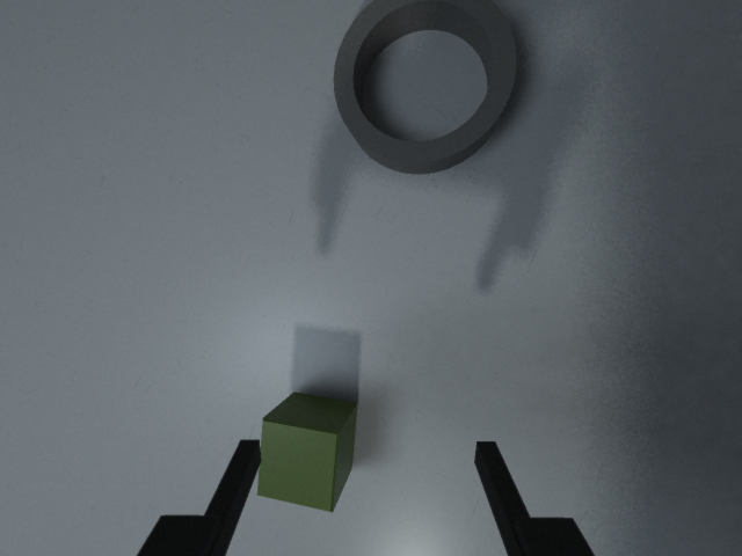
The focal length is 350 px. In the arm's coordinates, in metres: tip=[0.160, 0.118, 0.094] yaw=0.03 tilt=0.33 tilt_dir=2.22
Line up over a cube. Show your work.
Cube: pixel (307, 451)
Spot straight below the gripper: (391, 390)
Error right in the image ≈ -0.040 m
Error up in the image ≈ -0.021 m
Image right, in the arm's axes = (cos(yaw), sin(yaw)) = (cos(0.03), sin(0.03)) = (1.000, 0.030)
Image up, in the arm's axes = (-sin(yaw), cos(yaw)) = (-0.030, 1.000)
Move = error right × image right + error up × image up = -0.040 × (1.000, 0.030) + (-0.021) × (-0.030, 1.000) = (-0.039, -0.022) m
New position = tip + move = (0.160, 0.118) + (-0.039, -0.022) = (0.121, 0.096) m
Length of the move = √((-0.039)² + (-0.022)²) = 0.045 m
Lined up before moving (within 0.02 m)? 0.045 ≥ 0.02, so no
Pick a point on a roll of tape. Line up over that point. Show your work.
Roll of tape: pixel (405, 21)
Spot straight below the gripper: (391, 390)
Error right in the image ≈ 0.008 m
Error up in the image ≈ 0.221 m
Image right, in the arm's axes = (cos(yaw), sin(yaw)) = (cos(0.03), sin(0.03)) = (1.000, 0.030)
Image up, in the arm's axes = (-sin(yaw), cos(yaw)) = (-0.030, 1.000)
Move = error right × image right + error up × image up = 0.008 × (1.000, 0.030) + 0.221 × (-0.030, 1.000) = (0.001, 0.221) m
New position = tip + move = (0.160, 0.118) + (0.001, 0.221) = (0.161, 0.339) m
Length of the move = √(0.001² + 0.221²) = 0.221 m
Lined up before moving (within 0.02 m)? 0.221 ≥ 0.02, so no
